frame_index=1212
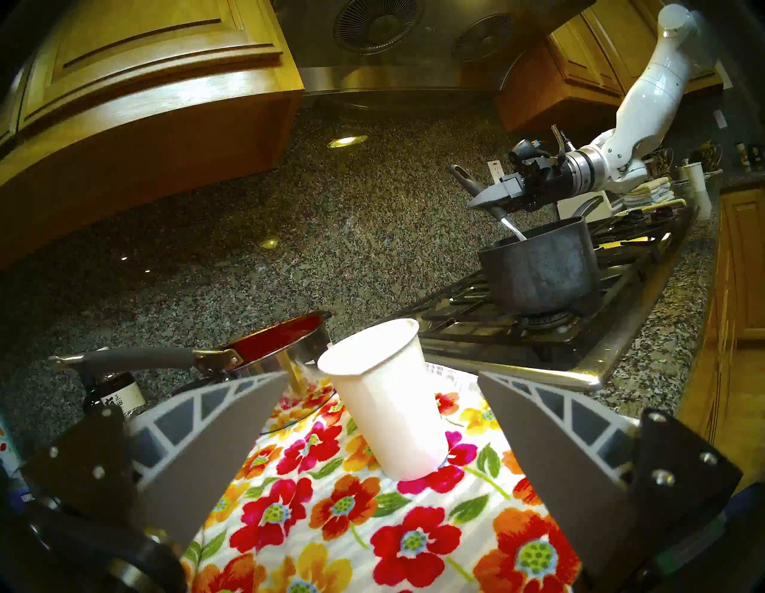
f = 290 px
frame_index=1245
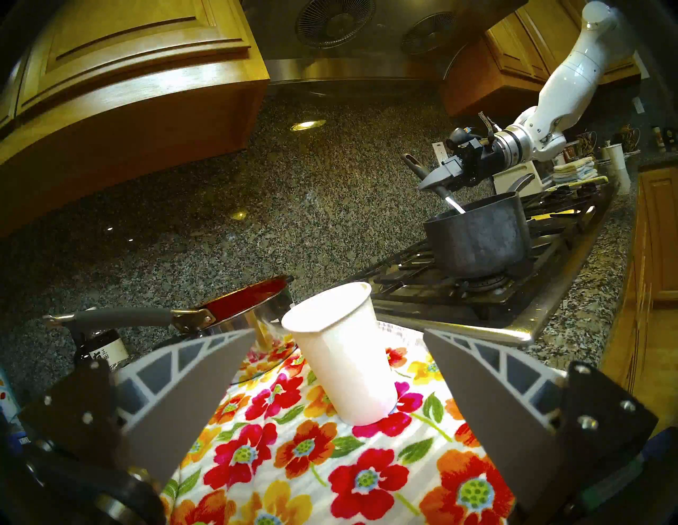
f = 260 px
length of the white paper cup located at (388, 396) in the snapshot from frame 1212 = 13 centimeters.
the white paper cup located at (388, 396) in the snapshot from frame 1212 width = 7 centimeters.
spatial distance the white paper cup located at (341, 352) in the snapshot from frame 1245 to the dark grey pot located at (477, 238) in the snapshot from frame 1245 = 25 centimeters.
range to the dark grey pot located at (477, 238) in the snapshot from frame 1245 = 33 centimeters.
